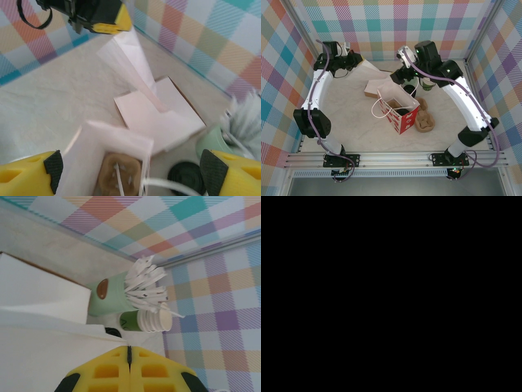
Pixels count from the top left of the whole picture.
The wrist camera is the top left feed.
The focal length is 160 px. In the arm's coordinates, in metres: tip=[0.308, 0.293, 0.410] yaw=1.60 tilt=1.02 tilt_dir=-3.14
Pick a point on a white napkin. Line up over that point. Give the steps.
White napkin: at (130, 53)
Going straight down, the gripper lands at: (126, 189)
Error right in the image ≈ 0.006 m
Error up in the image ≈ 0.208 m
Image right, in the arm's axes = (cos(yaw), sin(yaw)) = (cos(1.60), sin(1.60)) = (-0.029, 1.000)
Image up, in the arm's axes = (-sin(yaw), cos(yaw)) = (-1.000, -0.029)
Move = error right · image right + error up · image up = 0.006 · (-0.029, 1.000) + 0.208 · (-1.000, -0.029) = (-0.208, 0.000) m
Goal = tip + move = (0.308, 0.293) + (-0.208, 0.000) = (0.100, 0.293) m
Length of the move = √((-0.208)² + 0.000²) = 0.208 m
Already lined up (within 0.02 m)? 0.208 ≥ 0.02, so no
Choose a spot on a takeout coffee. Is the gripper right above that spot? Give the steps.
Takeout coffee: at (186, 175)
Going straight down, the gripper lands at: (126, 189)
Error right in the image ≈ 0.155 m
Error up in the image ≈ 0.030 m
Image right, in the arm's axes = (cos(yaw), sin(yaw)) = (cos(1.60), sin(1.60)) = (-0.029, 1.000)
Image up, in the arm's axes = (-sin(yaw), cos(yaw)) = (-1.000, -0.029)
Move = error right · image right + error up · image up = 0.155 · (-0.029, 1.000) + 0.030 · (-1.000, -0.029) = (-0.034, 0.154) m
Goal = tip + move = (0.308, 0.293) + (-0.034, 0.154) = (0.274, 0.447) m
Length of the move = √((-0.034)² + 0.154²) = 0.158 m
Lined up (within 0.02 m)? 0.158 ≥ 0.02, so no
